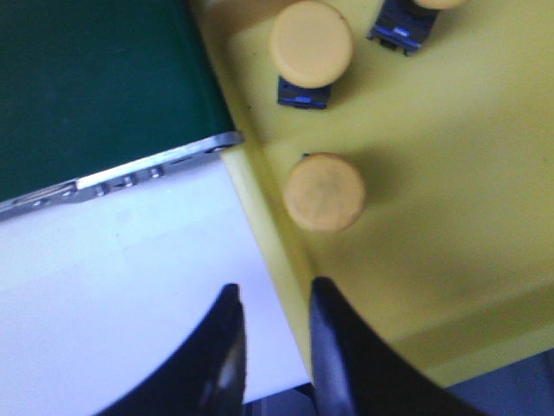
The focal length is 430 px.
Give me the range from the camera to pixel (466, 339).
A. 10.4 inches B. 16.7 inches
A
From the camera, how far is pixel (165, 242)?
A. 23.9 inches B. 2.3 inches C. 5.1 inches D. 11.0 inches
D
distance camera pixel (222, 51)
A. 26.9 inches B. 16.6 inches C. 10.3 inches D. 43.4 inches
C
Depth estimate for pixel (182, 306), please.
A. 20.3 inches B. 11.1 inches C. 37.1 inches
B
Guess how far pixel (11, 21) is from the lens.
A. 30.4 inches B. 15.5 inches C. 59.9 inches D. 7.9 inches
D
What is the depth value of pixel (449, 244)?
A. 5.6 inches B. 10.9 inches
B
